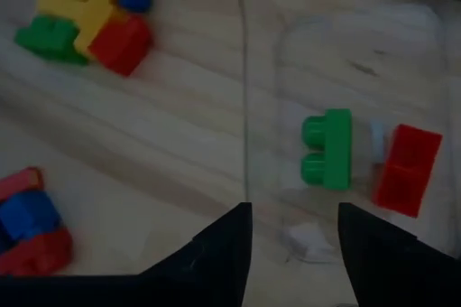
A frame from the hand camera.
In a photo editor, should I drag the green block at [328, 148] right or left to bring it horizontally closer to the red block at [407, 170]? right
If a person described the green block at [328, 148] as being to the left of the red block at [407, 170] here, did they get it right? yes
